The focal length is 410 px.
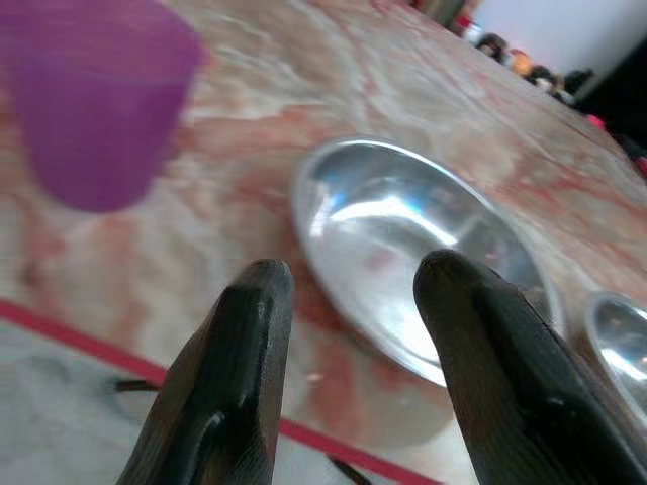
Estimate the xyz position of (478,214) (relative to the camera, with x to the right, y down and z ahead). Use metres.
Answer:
(0.104, -0.020, 0.277)

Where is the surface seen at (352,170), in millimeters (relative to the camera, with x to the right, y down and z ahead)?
(16, -46, 252)

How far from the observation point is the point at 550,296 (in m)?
0.24

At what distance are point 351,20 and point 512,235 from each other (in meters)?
0.45

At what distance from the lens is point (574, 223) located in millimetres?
458

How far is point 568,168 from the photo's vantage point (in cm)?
59.2

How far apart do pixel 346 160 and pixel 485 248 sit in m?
0.11

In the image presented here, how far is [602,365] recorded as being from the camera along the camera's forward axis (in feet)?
0.76

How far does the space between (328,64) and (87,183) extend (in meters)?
0.32

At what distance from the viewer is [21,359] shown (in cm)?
83.2

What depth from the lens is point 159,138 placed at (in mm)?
181

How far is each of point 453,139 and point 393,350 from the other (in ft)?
1.12

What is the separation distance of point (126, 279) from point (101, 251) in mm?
19

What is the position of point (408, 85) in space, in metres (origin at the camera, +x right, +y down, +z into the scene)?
(0.103, -0.198, 0.508)

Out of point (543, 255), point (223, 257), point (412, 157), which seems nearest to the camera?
point (223, 257)

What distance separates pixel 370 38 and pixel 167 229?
1.544ft

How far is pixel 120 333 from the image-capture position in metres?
0.17

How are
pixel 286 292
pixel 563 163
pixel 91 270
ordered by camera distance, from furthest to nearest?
pixel 563 163 > pixel 91 270 > pixel 286 292

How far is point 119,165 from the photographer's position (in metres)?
0.18

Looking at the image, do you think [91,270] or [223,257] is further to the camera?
[223,257]

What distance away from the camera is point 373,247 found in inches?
10.21

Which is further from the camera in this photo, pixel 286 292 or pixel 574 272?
pixel 574 272

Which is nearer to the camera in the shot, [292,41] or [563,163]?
[292,41]
